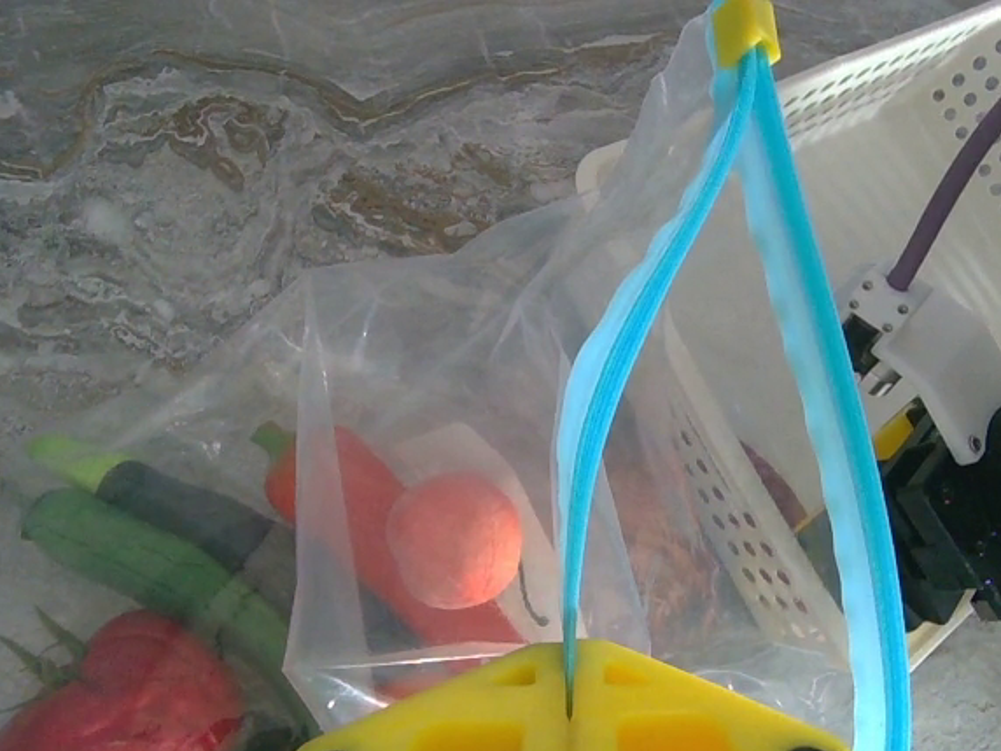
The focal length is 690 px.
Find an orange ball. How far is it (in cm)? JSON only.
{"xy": [454, 529], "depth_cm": 24.3}
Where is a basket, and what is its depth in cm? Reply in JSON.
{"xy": [882, 118], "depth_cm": 46.8}
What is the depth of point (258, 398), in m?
0.303
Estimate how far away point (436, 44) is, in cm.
37.1
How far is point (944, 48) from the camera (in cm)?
41.3
